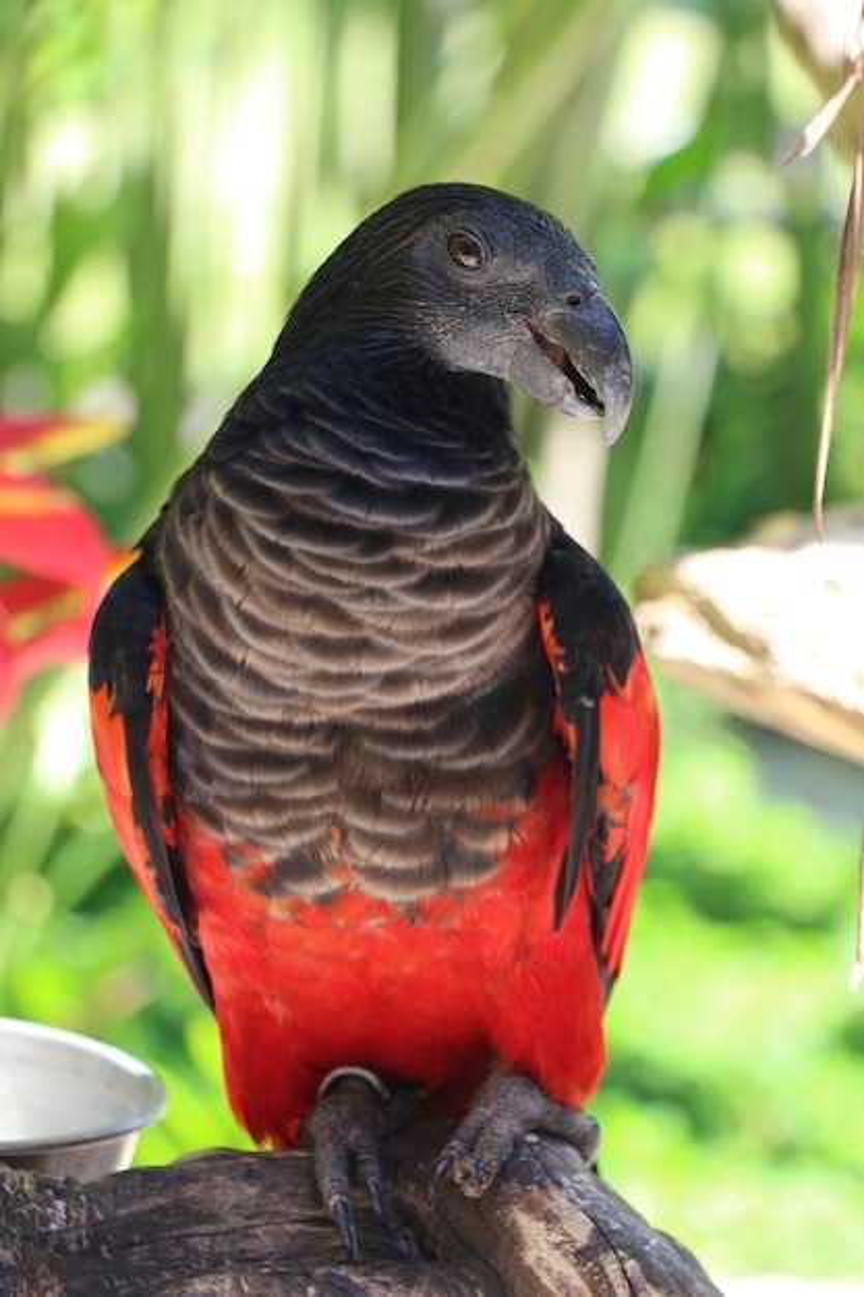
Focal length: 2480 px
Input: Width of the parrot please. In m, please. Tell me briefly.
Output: The width of the parrot is 0.19 m.
